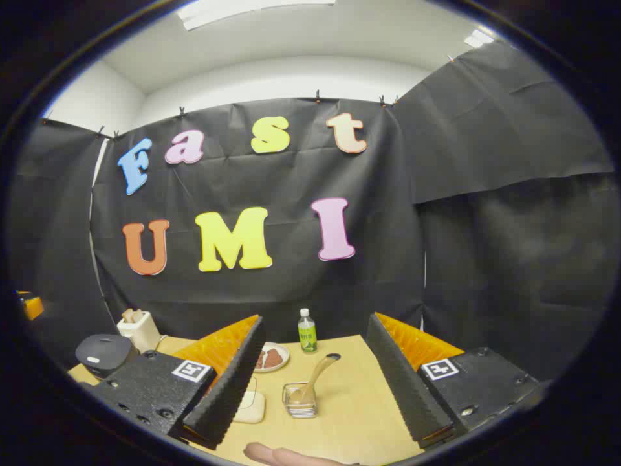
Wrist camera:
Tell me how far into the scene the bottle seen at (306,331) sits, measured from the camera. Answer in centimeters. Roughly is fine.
63 cm
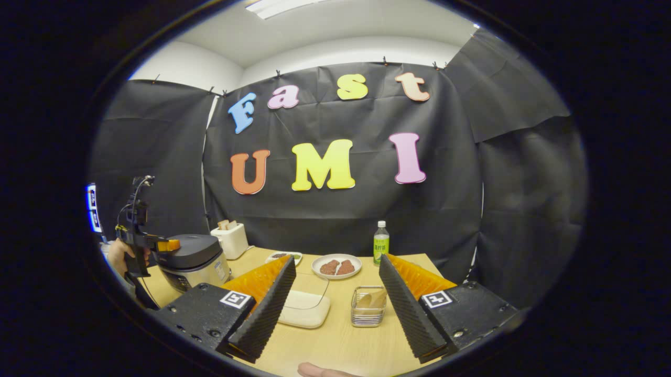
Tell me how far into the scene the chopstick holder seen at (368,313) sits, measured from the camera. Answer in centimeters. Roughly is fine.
25 cm
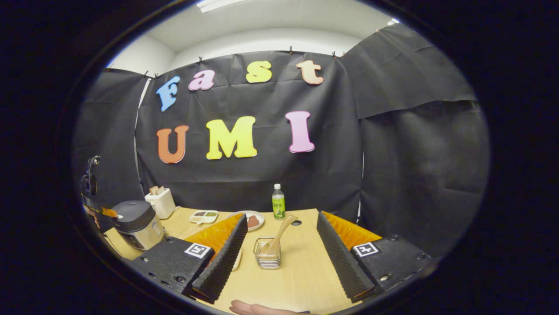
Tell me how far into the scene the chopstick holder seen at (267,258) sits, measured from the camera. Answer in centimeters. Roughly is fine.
29 cm
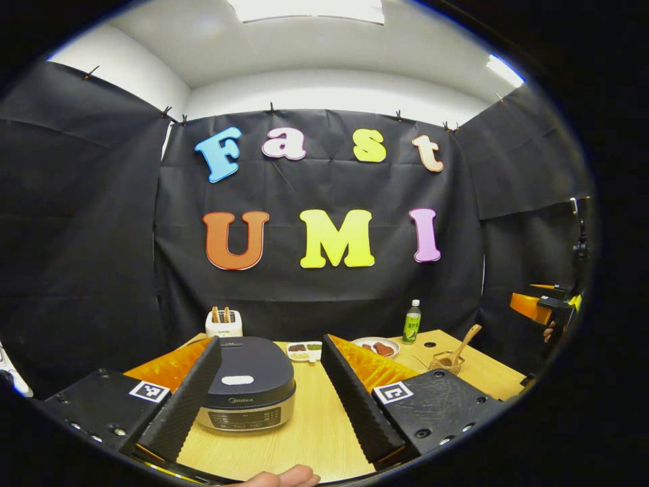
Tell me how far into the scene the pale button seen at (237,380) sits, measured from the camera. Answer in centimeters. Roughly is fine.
24 cm
